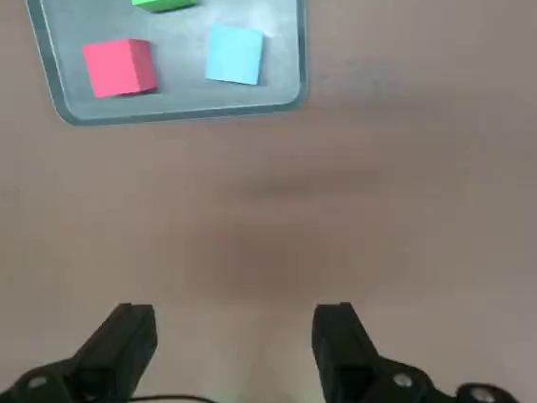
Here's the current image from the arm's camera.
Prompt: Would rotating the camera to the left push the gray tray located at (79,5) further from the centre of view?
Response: no

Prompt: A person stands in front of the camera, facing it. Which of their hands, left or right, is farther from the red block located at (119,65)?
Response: left

